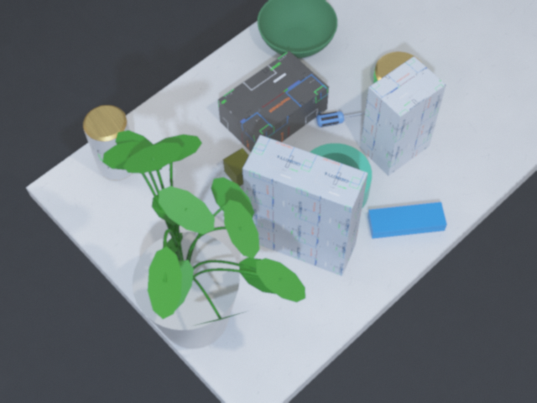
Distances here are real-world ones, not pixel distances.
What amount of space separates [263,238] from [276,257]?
0.131 ft

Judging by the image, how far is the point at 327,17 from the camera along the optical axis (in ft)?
4.976

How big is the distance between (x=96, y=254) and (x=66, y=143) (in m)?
0.955

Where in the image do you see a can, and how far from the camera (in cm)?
[104, 136], 128.6 cm

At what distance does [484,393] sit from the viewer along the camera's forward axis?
187.6 cm

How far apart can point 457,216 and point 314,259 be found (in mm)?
244

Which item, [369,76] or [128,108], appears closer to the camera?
[369,76]

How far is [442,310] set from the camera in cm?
197.3

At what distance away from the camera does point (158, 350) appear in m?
1.934

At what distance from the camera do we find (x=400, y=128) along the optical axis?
1.277 m

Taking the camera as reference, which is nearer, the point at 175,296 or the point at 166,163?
the point at 175,296

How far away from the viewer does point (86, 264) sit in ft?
6.704

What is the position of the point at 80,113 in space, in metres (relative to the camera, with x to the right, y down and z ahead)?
(-0.495, -0.230, 2.261)

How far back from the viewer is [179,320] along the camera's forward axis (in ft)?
3.705

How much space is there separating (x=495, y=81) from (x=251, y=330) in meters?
0.615

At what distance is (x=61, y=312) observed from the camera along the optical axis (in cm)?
198.2

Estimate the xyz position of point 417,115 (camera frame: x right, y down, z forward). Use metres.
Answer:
(0.222, -0.128, 1.283)

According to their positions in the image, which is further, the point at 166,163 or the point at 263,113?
the point at 263,113
